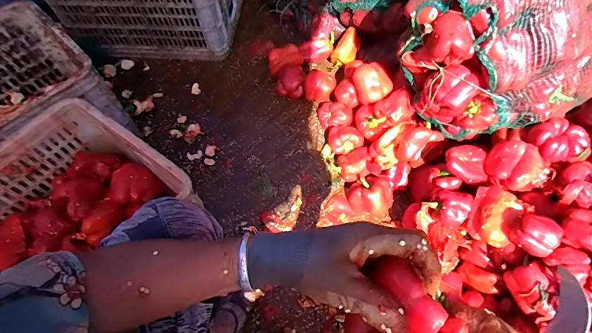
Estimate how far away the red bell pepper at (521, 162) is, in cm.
64.1
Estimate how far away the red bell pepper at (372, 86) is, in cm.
86.4
